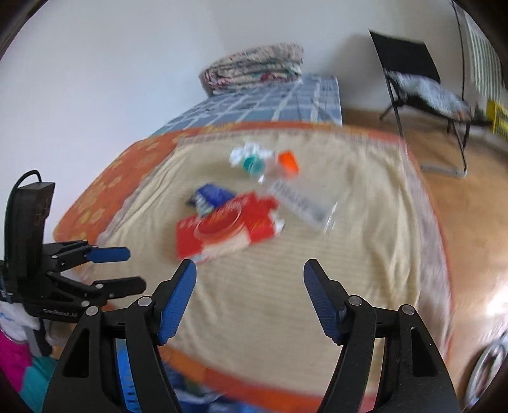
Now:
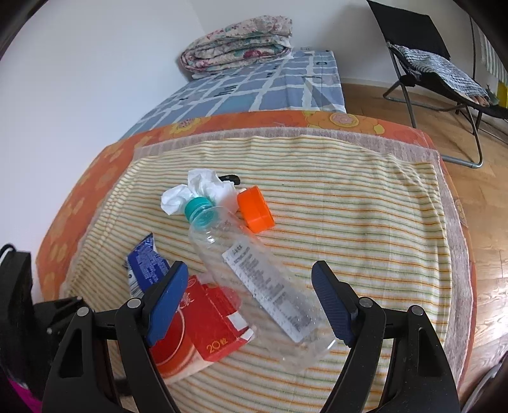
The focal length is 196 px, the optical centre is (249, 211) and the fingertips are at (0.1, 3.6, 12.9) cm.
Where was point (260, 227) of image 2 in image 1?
[291, 172]
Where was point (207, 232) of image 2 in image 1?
[256, 177]
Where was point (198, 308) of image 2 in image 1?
[251, 208]
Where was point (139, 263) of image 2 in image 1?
[206, 192]
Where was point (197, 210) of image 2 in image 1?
[252, 163]
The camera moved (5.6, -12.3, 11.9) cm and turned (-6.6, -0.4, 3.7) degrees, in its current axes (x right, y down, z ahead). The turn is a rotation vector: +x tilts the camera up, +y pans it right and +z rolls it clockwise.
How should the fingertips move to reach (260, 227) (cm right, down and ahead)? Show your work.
Match in image 1: (291, 172)
Lens distortion: small
With the camera's turn undone = (291, 172) rotated by (6.6, 0.4, -3.7) degrees = (290, 145)
Disparity in y = 145 - 227 = -82 px
Pixels from centre = 145 - 211 = -66 px
Depth = (focal length * move down - pixels from centre * move ahead) / disparity = (196 * (-12.3) - (-66) * 11.9) / (-82) = (-2410.8 - (-785.4)) / (-82) = -1625.4 / (-82) = 19.8 cm
Right of the camera = (x - centre x) * depth / focal length = (260 - 249) * 19.8 / 196 = 1.1 cm
Down from the camera = (y - centre y) * depth / focal length = (227 - 211) * 19.8 / 196 = 1.6 cm
From the fingertips = (right, down, depth) - fingertips = (1.1, 1.6, 19.8) - (0.1, 3.6, 12.9) = (1.0, -2.0, 6.9) cm
Is that point where the fingertips would close? no
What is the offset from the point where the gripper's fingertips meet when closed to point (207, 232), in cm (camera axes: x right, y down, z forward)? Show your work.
Match in image 1: (256, 177)
Lens distortion: small
With the camera's turn undone = (256, 177) rotated by (6.6, 0.4, -3.7) degrees = (255, 153)
Disparity in y = 153 - 232 = -79 px
Pixels from centre = 153 - 211 = -58 px
Depth = (focal length * move down - pixels from centre * move ahead) / disparity = (196 * (-12.3) - (-58) * 11.9) / (-79) = (-2410.8 - (-690.2)) / (-79) = -1720.6 / (-79) = 21.8 cm
Right of the camera = (x - centre x) * depth / focal length = (207 - 249) * 21.8 / 196 = -4.7 cm
Down from the camera = (y - centre y) * depth / focal length = (232 - 211) * 21.8 / 196 = 2.3 cm
From the fingertips = (right, down, depth) - fingertips = (-4.7, 2.3, 21.8) - (0.1, 3.6, 12.9) = (-4.8, -1.3, 8.9) cm
Is that point where the fingertips would close? no
